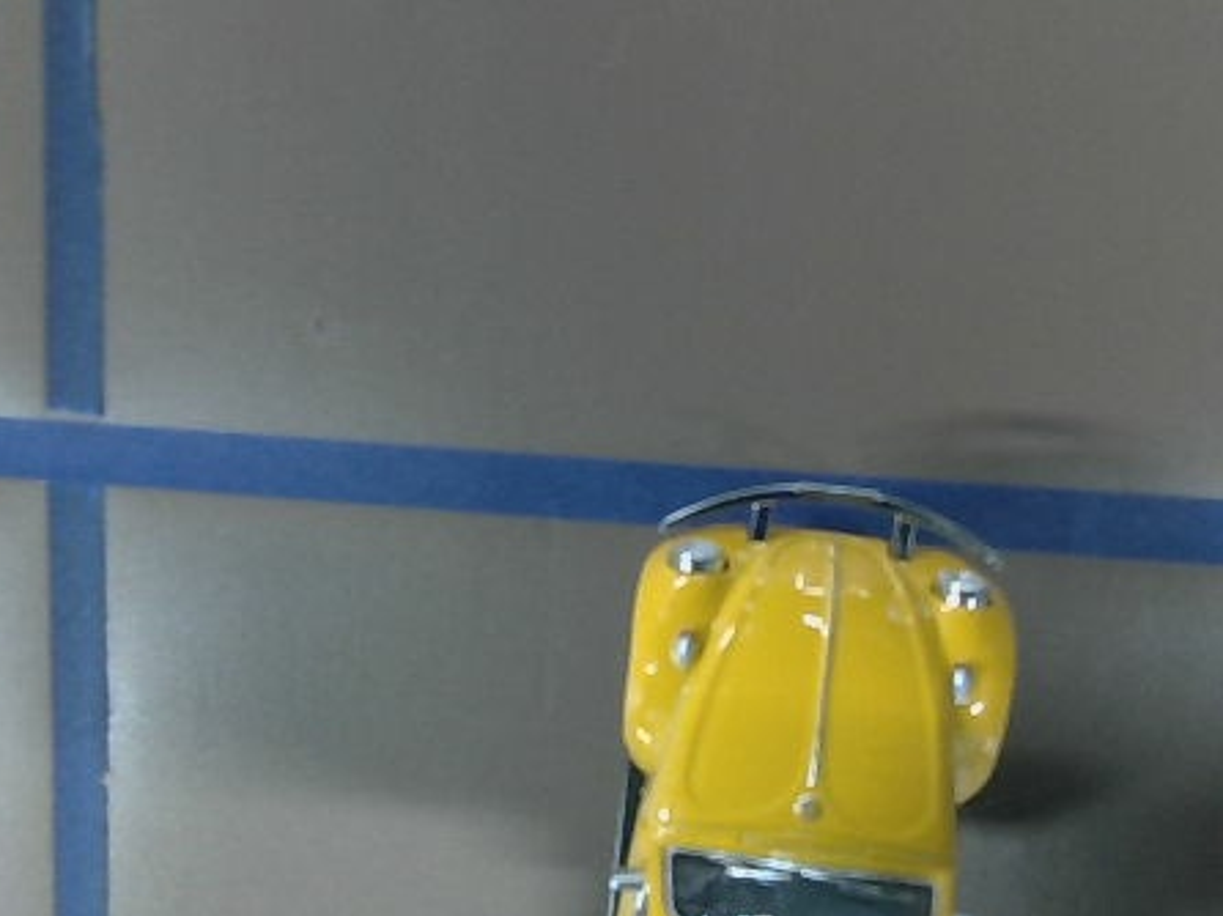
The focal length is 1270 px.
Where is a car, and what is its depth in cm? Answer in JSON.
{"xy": [818, 662], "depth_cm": 14.8}
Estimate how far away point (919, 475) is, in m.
0.198
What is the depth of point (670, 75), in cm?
19.3
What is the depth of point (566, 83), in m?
0.195
